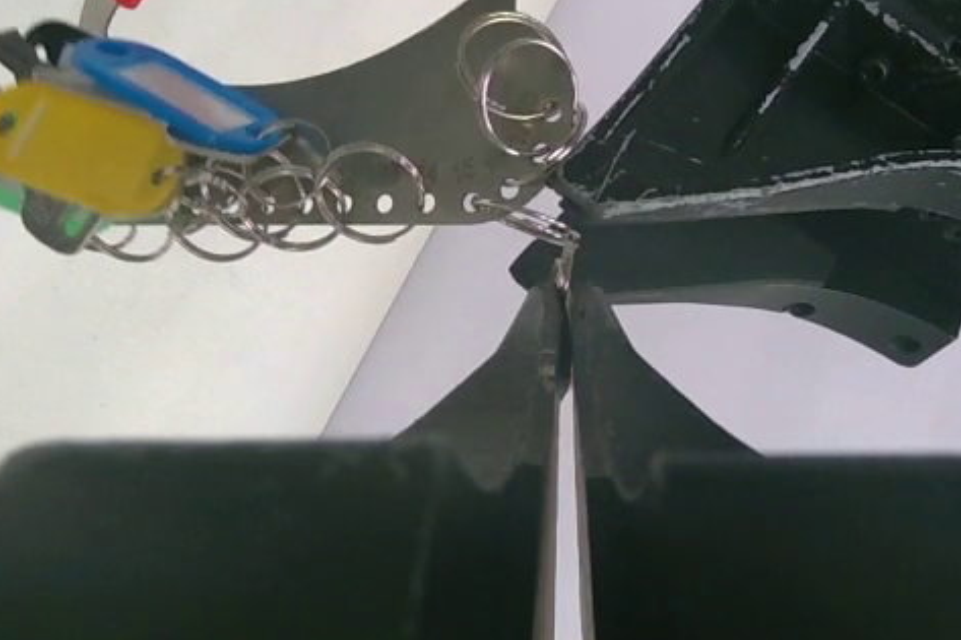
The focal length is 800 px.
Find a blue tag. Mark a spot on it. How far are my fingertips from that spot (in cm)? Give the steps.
Where the fingertips would meet: pixel (565, 309), depth ≈ 14.9 cm
Blue tag: pixel (202, 112), depth ≈ 15.5 cm
Forward = object depth - fingertip depth = 15.5 - 14.9 = 0.6 cm
Right of the fingertips ≈ -7.1 cm
Down from the fingertips ≈ -3.8 cm
Total distance = sqrt(forward^2 + right^2 + down^2) = sqrt(0.6^2 + (-7.1)^2 + (-3.8)^2) = 8.1 cm
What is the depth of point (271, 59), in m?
0.485
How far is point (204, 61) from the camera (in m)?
0.435
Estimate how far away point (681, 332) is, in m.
0.748
